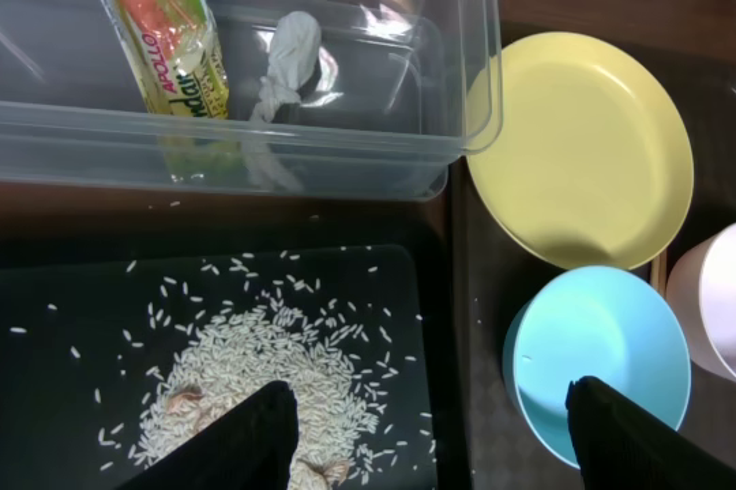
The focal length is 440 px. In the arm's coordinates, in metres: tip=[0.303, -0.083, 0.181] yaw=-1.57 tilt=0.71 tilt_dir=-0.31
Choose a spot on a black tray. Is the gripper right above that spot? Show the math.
Black tray: at (397, 294)
Going straight down, the gripper lands at: (348, 363)
Offset right in the picture ≈ 0.030 m
Offset up in the picture ≈ 0.044 m
Picture right, in the arm's axes = (cos(yaw), sin(yaw)) = (cos(-1.57), sin(-1.57)) = (0.001, -1.000)
Picture up, in the arm's axes = (-sin(yaw), cos(yaw)) = (1.000, 0.001)
Move = offset right × picture right + offset up × picture up = 0.030 × (0.001, -1.000) + 0.044 × (1.000, 0.001) = (0.044, -0.030) m
Target = tip + move = (0.303, -0.083) + (0.044, -0.030) = (0.347, -0.113) m
Length of the move = √(0.044² + (-0.030)²) = 0.053 m
Lined up (within 0.02 m)? 0.053 ≥ 0.02, so no
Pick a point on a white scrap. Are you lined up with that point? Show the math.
White scrap: at (290, 55)
Going straight down, the gripper lands at: (348, 363)
Offset right in the picture ≈ -0.046 m
Offset up in the picture ≈ 0.186 m
Picture right, in the arm's axes = (cos(yaw), sin(yaw)) = (cos(-1.57), sin(-1.57)) = (0.001, -1.000)
Picture up, in the arm's axes = (-sin(yaw), cos(yaw)) = (1.000, 0.001)
Move = offset right × picture right + offset up × picture up = -0.046 × (0.001, -1.000) + 0.186 × (1.000, 0.001) = (0.186, 0.046) m
Target = tip + move = (0.303, -0.083) + (0.186, 0.046) = (0.489, -0.037) m
Length of the move = √(0.186² + 0.046²) = 0.192 m
Lined up (within 0.02 m)? 0.192 ≥ 0.02, so no
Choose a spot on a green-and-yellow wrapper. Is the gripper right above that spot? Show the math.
Green-and-yellow wrapper: at (168, 55)
Going straight down, the gripper lands at: (348, 363)
Offset right in the picture ≈ -0.112 m
Offset up in the picture ≈ 0.170 m
Picture right, in the arm's axes = (cos(yaw), sin(yaw)) = (cos(-1.57), sin(-1.57)) = (0.001, -1.000)
Picture up, in the arm's axes = (-sin(yaw), cos(yaw)) = (1.000, 0.001)
Move = offset right × picture right + offset up × picture up = -0.112 × (0.001, -1.000) + 0.170 × (1.000, 0.001) = (0.170, 0.112) m
Target = tip + move = (0.303, -0.083) + (0.170, 0.112) = (0.473, 0.029) m
Length of the move = √(0.170² + 0.112²) = 0.204 m
Lined up (within 0.02 m)? 0.204 ≥ 0.02, so no
